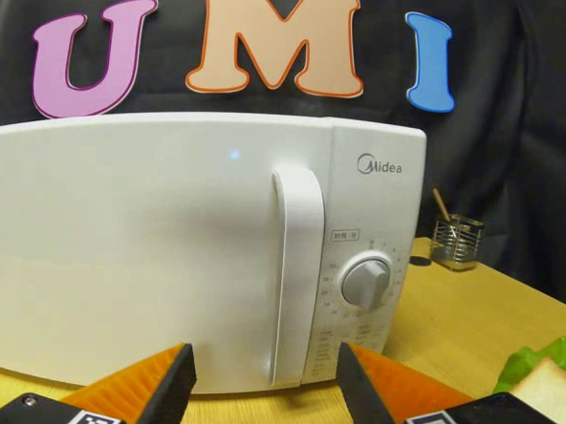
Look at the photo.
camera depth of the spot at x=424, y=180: 65.7cm
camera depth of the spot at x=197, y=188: 15.6cm
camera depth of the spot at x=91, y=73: 45.2cm
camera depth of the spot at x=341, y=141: 16.8cm
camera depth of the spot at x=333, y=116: 55.4cm
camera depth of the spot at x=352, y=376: 11.7cm
